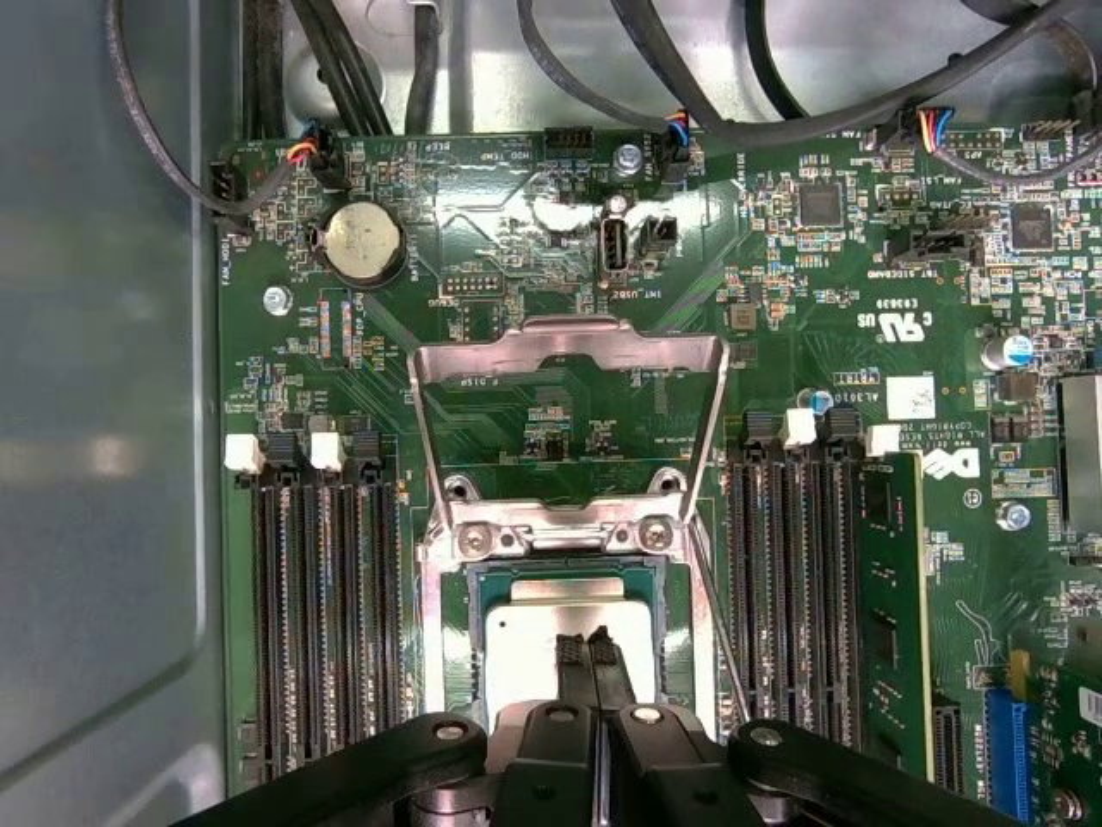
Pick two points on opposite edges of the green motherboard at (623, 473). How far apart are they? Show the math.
True size ~ 21.7 cm
Edges: (232, 469), (1065, 479)
Apparent size = sqrt((1065 - 232)**2 + (479 - 469)**2) = 833 px
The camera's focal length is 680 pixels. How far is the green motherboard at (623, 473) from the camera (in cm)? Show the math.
Distance from the camera = focal length * true size / apparent size = 680 * 21.7 / 833 = 17.7 cm
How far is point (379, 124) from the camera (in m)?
0.19
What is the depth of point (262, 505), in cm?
17.5
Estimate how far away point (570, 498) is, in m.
0.18
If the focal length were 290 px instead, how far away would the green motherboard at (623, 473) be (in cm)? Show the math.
Distance from the camera = focal length * true size / apparent size = 290 * 21.7 / 833 = 7.6 cm
